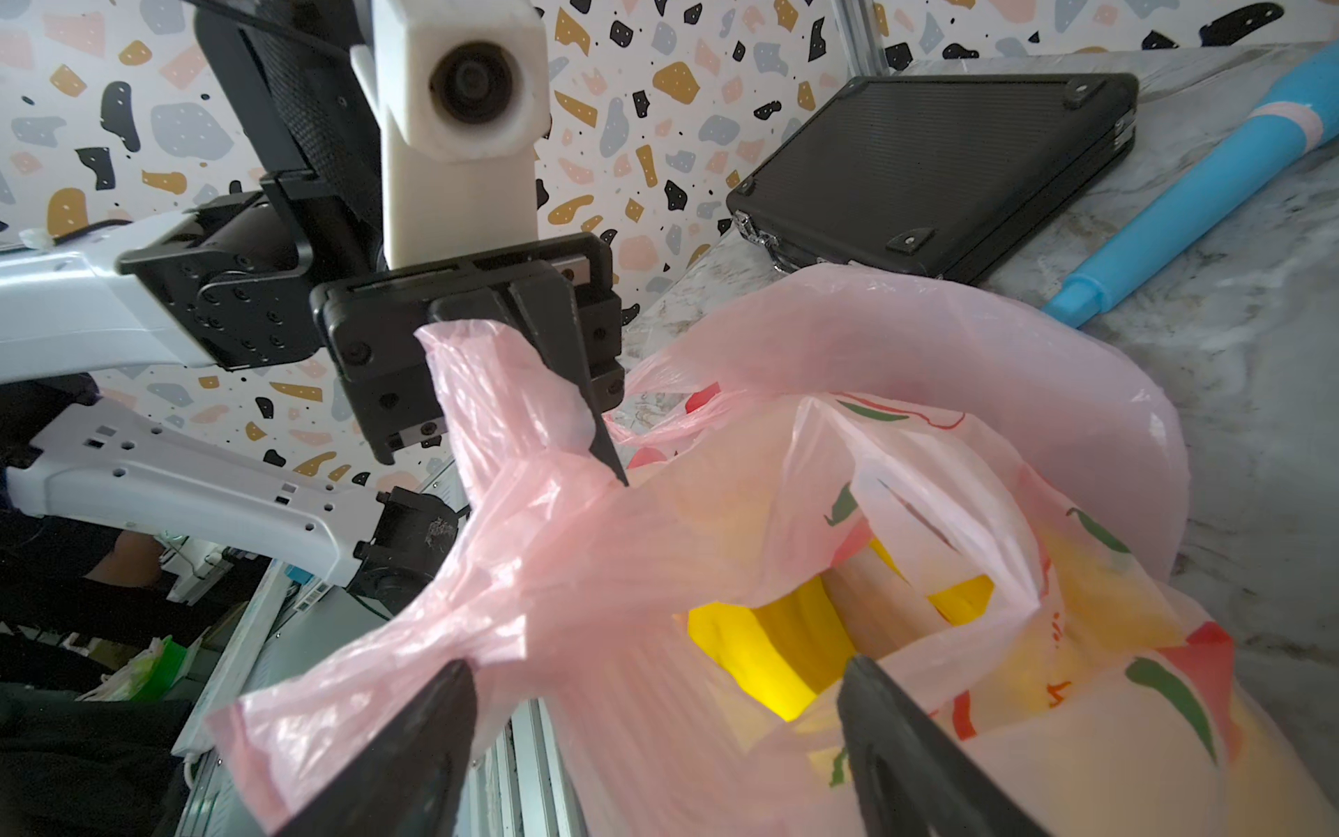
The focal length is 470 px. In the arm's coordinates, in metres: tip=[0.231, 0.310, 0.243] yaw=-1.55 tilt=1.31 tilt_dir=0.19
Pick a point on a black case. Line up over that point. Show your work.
Black case: at (927, 169)
Spot straight below the gripper: (905, 828)
Gap right in the image ≈ 0.168 m
Gap up in the image ≈ 0.382 m
Image right, in the arm's axes = (cos(yaw), sin(yaw)) = (cos(-1.55), sin(-1.55)) = (0.021, -1.000)
Image up, in the arm's axes = (-sin(yaw), cos(yaw)) = (1.000, 0.021)
Move = gap right × image right + gap up × image up = 0.168 × (0.021, -1.000) + 0.382 × (1.000, 0.021) = (0.386, -0.160) m
Target = tip + move = (0.231, 0.310) + (0.386, -0.160) = (0.617, 0.150) m
Distance to move = √(0.386² + (-0.160)²) = 0.418 m
Lined up before moving (within 0.02 m)? 0.418 ≥ 0.02, so no
